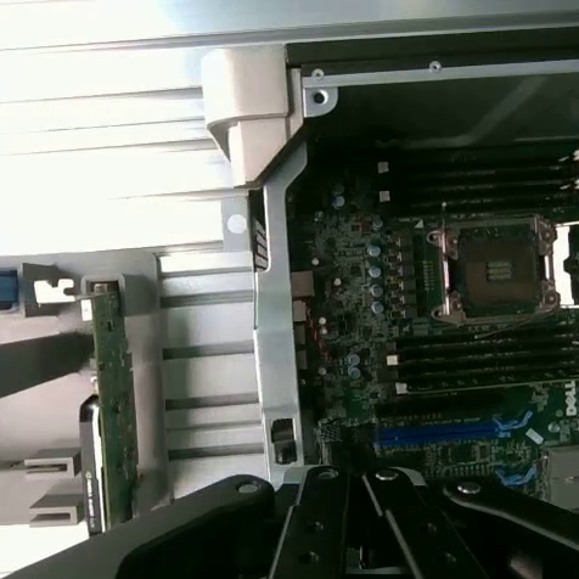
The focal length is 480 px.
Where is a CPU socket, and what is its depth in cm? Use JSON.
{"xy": [498, 260], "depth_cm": 35.3}
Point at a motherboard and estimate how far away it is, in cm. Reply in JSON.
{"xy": [489, 297], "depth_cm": 35.3}
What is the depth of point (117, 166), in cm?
36.5
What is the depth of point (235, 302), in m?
0.369
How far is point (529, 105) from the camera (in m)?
0.278
